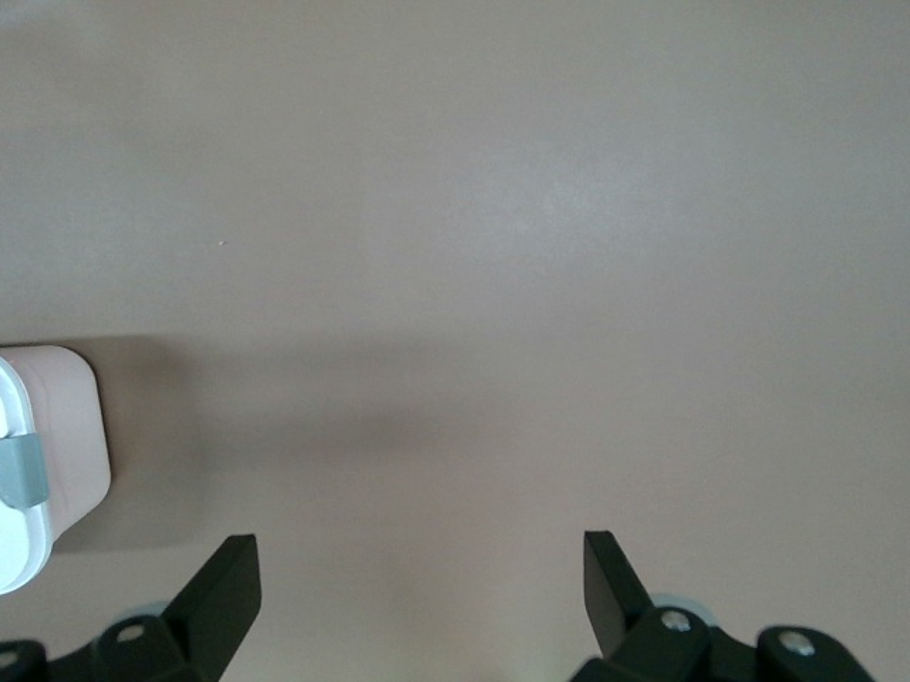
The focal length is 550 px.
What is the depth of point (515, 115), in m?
0.57
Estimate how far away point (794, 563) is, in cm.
64.3
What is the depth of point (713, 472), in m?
0.63
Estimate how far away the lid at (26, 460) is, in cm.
51.5
